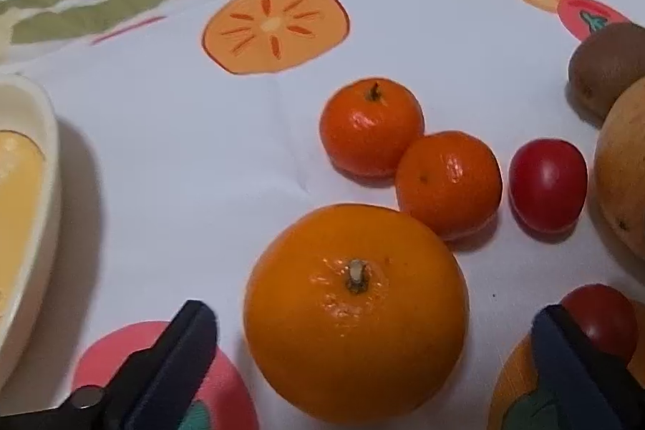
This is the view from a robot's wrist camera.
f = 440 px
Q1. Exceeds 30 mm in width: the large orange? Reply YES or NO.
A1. YES

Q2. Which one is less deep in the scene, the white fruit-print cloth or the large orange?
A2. The large orange

